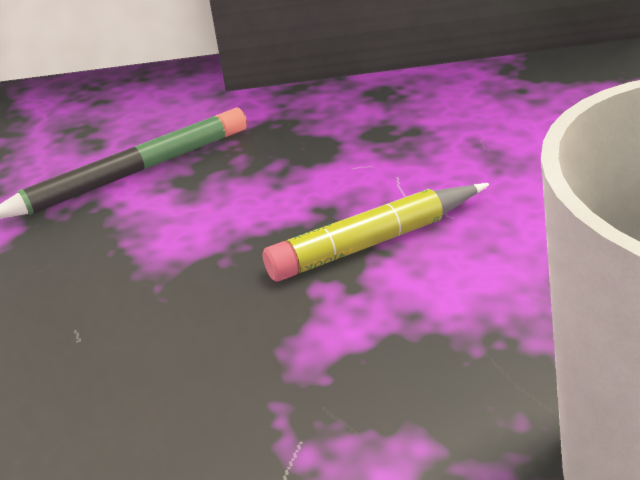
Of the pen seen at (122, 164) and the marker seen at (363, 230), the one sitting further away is the pen.
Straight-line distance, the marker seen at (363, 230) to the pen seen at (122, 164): one hundred seventeen millimetres.
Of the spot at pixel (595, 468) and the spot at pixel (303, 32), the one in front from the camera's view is the spot at pixel (595, 468).
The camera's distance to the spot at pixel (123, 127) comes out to three hundred sixty-nine millimetres.
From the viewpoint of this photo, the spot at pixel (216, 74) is four hundred ten millimetres away.
